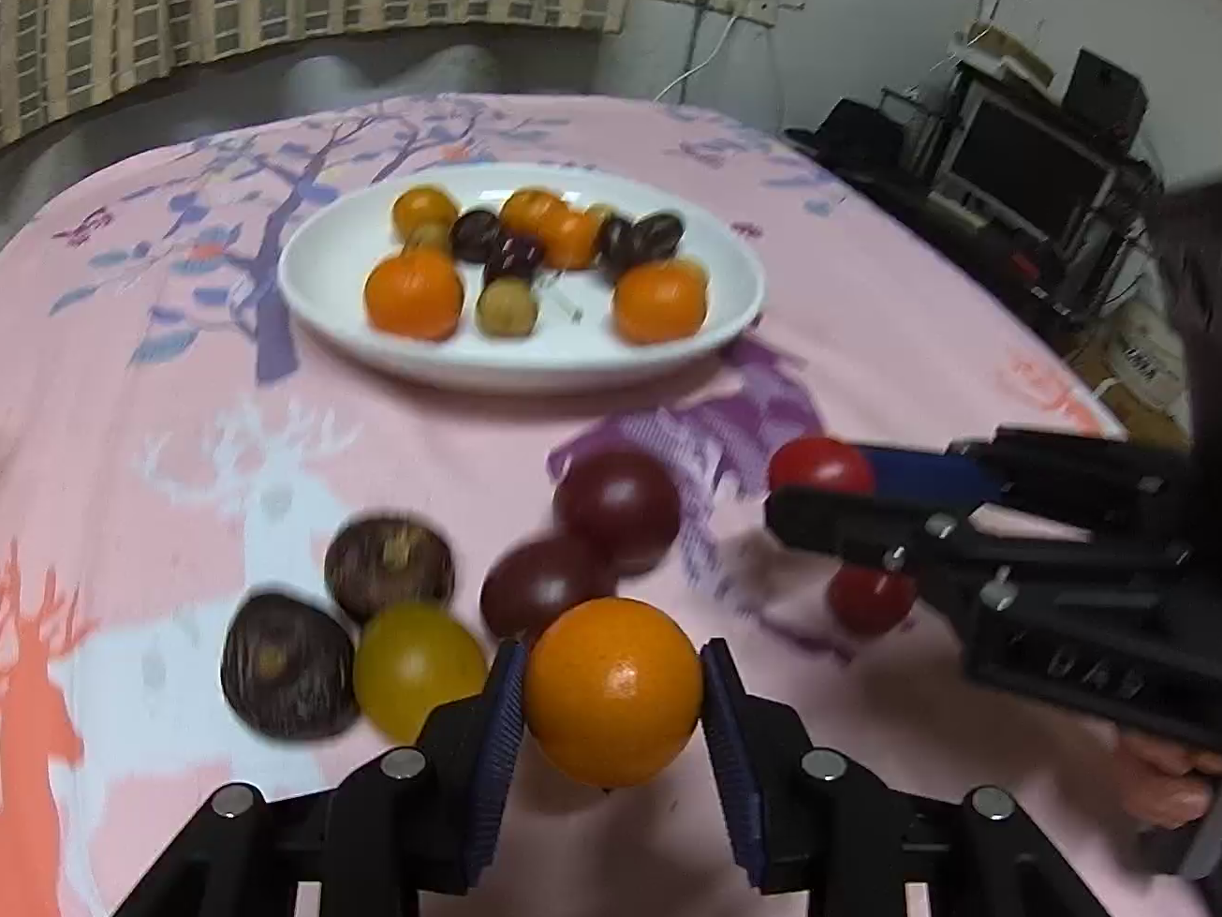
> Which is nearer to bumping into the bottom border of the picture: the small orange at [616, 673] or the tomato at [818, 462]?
the small orange
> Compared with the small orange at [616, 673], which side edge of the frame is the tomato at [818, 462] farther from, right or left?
left
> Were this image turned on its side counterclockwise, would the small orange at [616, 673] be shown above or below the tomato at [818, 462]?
below
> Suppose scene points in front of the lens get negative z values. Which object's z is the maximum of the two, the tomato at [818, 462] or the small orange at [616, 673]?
the small orange
